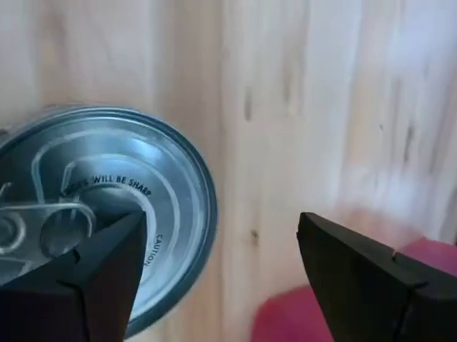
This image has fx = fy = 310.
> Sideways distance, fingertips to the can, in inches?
Left by 1.7 inches
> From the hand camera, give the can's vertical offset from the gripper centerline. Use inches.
Up by 0.9 inches
